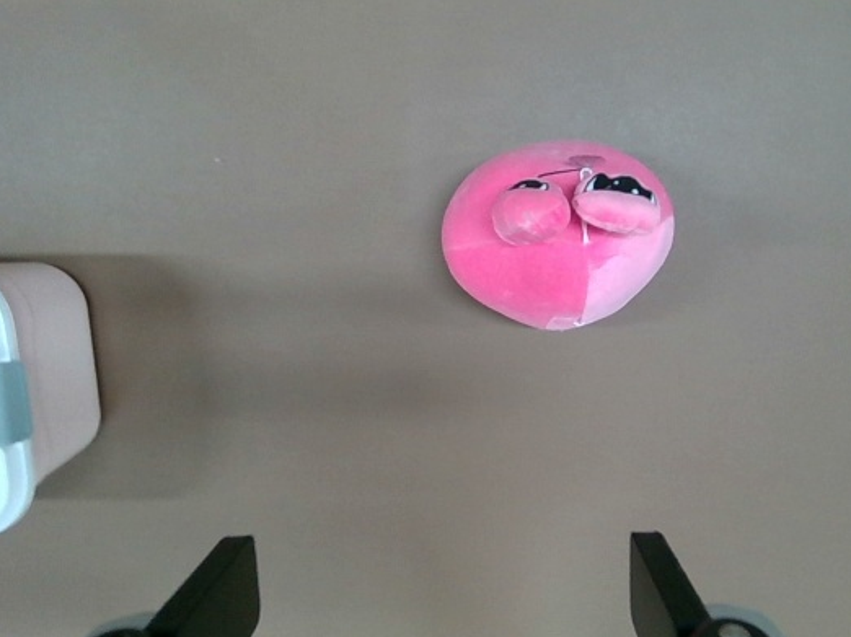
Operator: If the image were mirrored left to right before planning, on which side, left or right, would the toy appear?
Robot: Left
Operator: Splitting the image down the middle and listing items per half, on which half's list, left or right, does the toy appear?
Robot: Right
